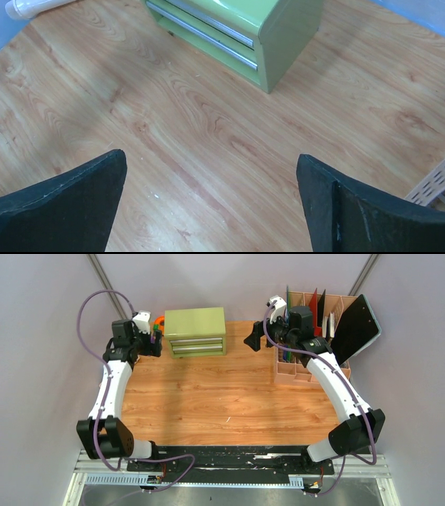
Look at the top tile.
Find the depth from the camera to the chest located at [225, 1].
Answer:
32.5 centimeters
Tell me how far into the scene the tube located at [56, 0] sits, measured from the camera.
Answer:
62.8 centimeters
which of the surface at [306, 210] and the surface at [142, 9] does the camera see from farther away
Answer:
the surface at [142, 9]
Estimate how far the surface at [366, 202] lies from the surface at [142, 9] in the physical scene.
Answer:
61.7 centimeters
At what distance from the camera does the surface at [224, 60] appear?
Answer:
49.9 centimeters
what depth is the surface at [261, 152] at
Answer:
45.5 centimeters
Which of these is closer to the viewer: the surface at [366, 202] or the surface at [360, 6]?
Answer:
the surface at [366, 202]
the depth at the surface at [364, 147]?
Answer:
42.7 centimeters
